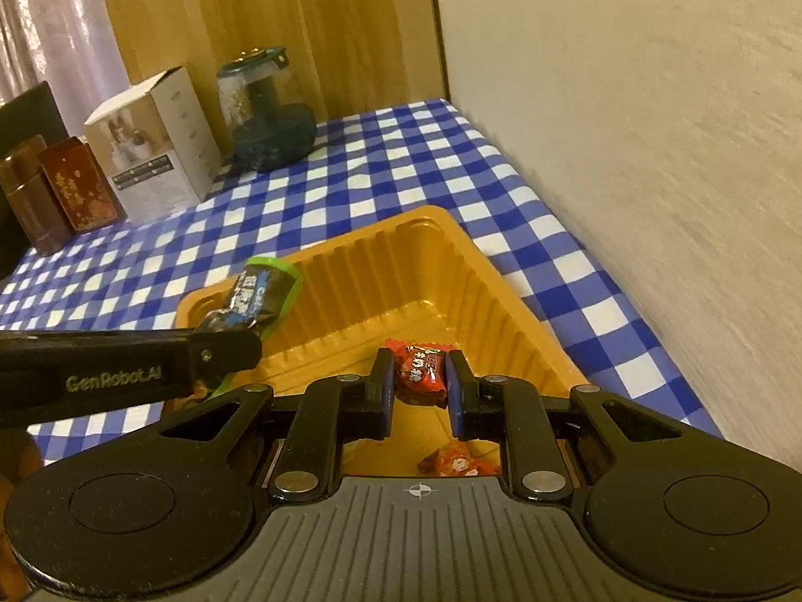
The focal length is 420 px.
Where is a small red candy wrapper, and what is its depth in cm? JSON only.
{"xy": [419, 363], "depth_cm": 13.0}
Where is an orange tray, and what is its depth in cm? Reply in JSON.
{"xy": [409, 276], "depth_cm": 31.8}
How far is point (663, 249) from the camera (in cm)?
23.9
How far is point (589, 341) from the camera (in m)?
0.27
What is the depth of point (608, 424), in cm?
7.1
